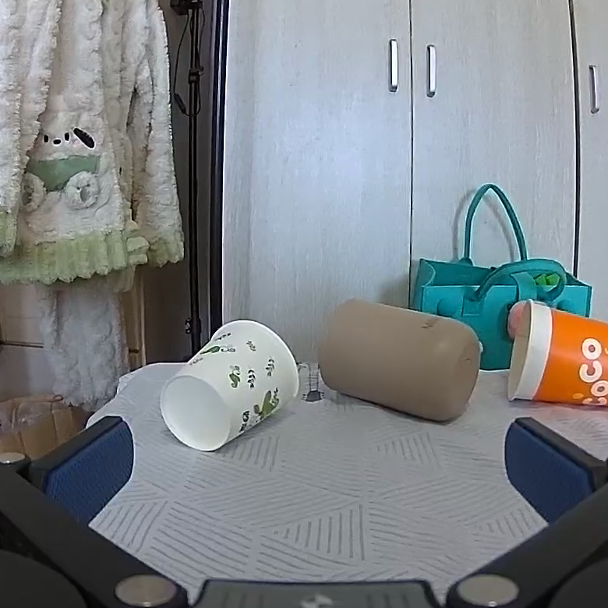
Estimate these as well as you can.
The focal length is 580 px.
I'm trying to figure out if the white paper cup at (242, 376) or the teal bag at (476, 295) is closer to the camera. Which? The white paper cup sits closer.
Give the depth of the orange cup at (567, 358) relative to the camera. About 40.4 cm.
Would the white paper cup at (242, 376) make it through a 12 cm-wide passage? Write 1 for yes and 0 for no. 1
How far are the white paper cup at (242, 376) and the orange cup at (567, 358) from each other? They're about 24.0 cm apart.
